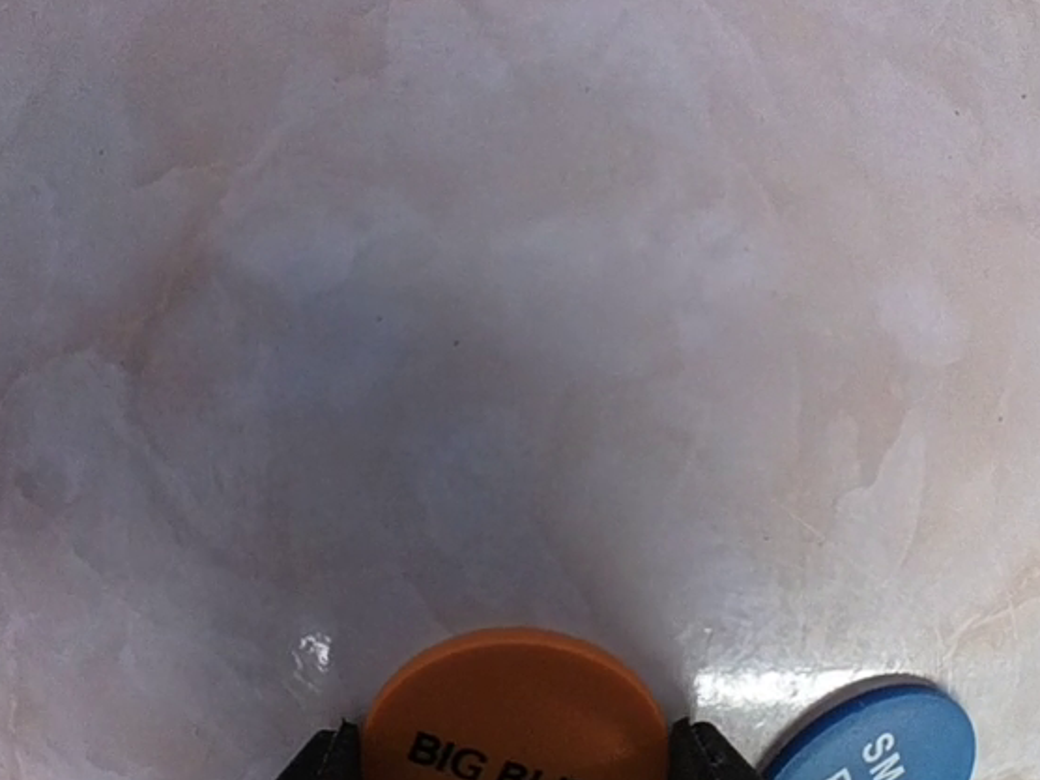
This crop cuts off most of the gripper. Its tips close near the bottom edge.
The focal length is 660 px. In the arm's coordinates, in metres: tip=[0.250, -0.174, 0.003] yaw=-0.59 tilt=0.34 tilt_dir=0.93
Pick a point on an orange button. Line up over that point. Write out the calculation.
Orange button: pixel (517, 749)
Going straight down, the gripper lands at: (513, 757)
Error right in the picture ≈ 0.000 m
Error up in the picture ≈ 0.005 m
Picture right, in the arm's axes = (cos(yaw), sin(yaw)) = (cos(-0.59), sin(-0.59)) = (0.831, -0.556)
Picture up, in the arm's axes = (-sin(yaw), cos(yaw)) = (0.556, 0.831)
Move = error right × picture right + error up × picture up = 0.000 × (0.831, -0.556) + 0.005 × (0.556, 0.831) = (0.003, 0.004) m
Goal = tip + move = (0.250, -0.174) + (0.003, 0.004) = (0.253, -0.170) m
Distance to move = √(0.003² + 0.004²) = 0.005 m
Lined up before moving (within 0.02 m)? 0.005 < 0.02, so yes
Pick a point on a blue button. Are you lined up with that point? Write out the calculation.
Blue button: pixel (874, 775)
Going straight down, the gripper lands at: (513, 757)
Error right in the picture ≈ 0.064 m
Error up in the picture ≈ -0.013 m
Picture right, in the arm's axes = (cos(yaw), sin(yaw)) = (cos(-0.59), sin(-0.59)) = (0.831, -0.556)
Picture up, in the arm's axes = (-sin(yaw), cos(yaw)) = (0.556, 0.831)
Move = error right × picture right + error up × picture up = 0.064 × (0.831, -0.556) + (-0.013) × (0.556, 0.831) = (0.046, -0.046) m
Goal = tip + move = (0.250, -0.174) + (0.046, -0.046) = (0.296, -0.220) m
Distance to move = √(0.046² + (-0.046)²) = 0.065 m
Lined up (within 0.02 m)? 0.065 ≥ 0.02, so no
